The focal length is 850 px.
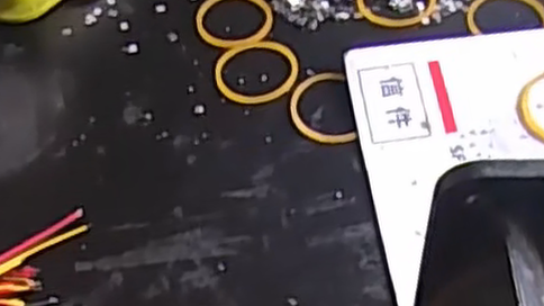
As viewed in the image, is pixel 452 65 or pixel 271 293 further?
pixel 452 65

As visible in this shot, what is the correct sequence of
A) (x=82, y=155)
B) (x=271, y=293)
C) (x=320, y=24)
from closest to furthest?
(x=271, y=293) < (x=82, y=155) < (x=320, y=24)

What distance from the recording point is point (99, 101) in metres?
0.308

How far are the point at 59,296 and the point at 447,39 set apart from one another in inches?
6.47

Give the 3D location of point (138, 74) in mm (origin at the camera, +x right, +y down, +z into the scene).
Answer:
(-50, -29, 316)

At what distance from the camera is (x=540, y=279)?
149 mm

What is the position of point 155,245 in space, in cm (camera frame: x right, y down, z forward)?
(-3.8, 3.0, 27.4)

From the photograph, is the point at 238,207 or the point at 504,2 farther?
the point at 504,2

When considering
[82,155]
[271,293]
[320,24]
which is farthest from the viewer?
[320,24]

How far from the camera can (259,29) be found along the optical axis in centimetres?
32.7

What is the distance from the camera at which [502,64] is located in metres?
0.304

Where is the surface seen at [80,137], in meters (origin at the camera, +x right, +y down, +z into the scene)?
(-0.069, -0.005, 0.299)

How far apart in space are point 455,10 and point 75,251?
0.556ft

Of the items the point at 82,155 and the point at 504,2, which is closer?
the point at 82,155

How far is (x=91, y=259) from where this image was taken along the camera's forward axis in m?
0.271

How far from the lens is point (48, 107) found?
1.010 ft

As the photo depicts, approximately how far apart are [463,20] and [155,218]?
141 mm

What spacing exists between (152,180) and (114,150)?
1.9 cm

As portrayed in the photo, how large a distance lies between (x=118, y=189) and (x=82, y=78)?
0.053 m

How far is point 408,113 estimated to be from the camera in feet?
0.974

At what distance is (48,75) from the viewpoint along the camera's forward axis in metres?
0.316

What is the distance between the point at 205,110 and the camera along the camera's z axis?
304 mm

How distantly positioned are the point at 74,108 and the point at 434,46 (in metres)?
0.133
